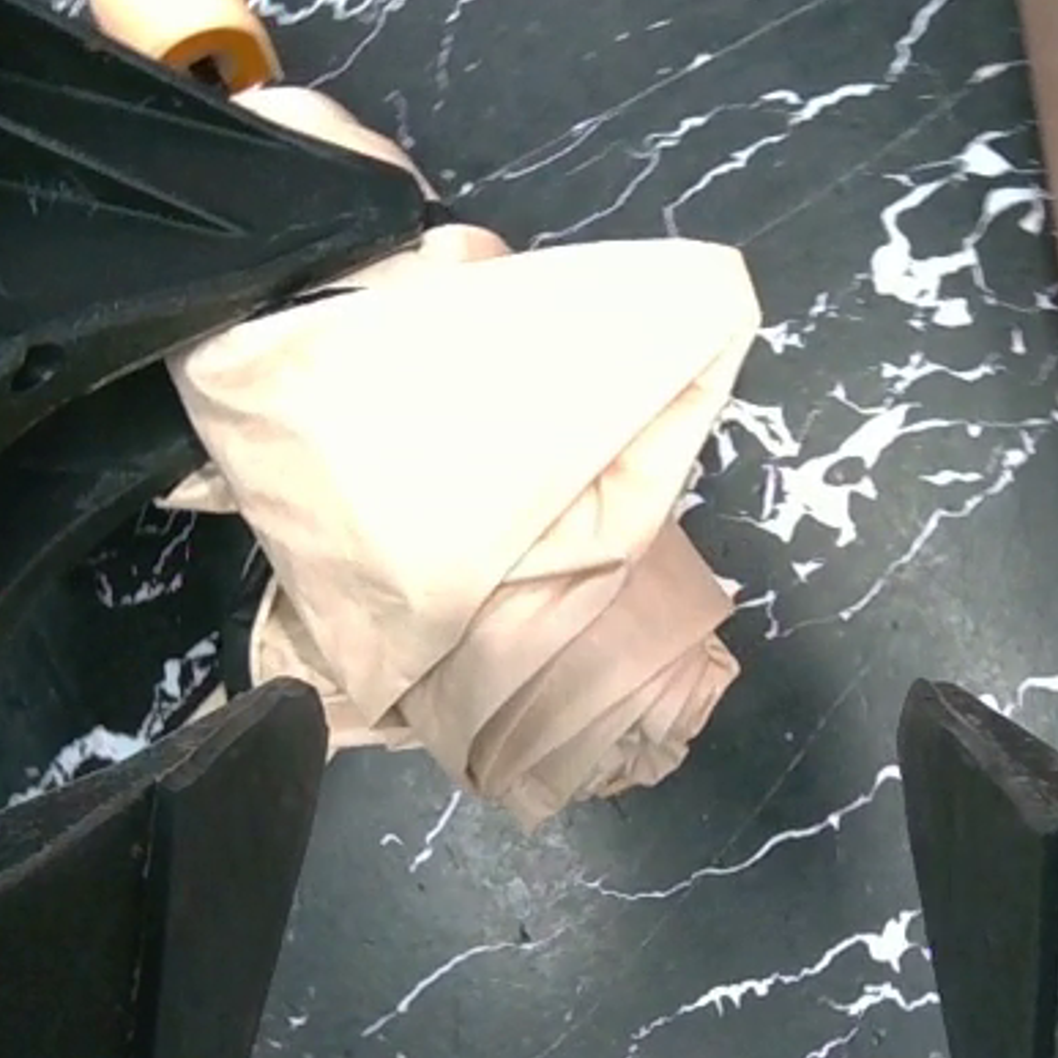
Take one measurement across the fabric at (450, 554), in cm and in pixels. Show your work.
Actual size ≈ 9.7 cm
Edges: (438, 761), (471, 228)
Size in pixels = sqrt((471 - 438)^2 + (761 - 228)^2) = 534 px
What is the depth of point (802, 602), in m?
0.258
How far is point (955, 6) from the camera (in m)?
0.258
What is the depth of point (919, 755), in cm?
13.7
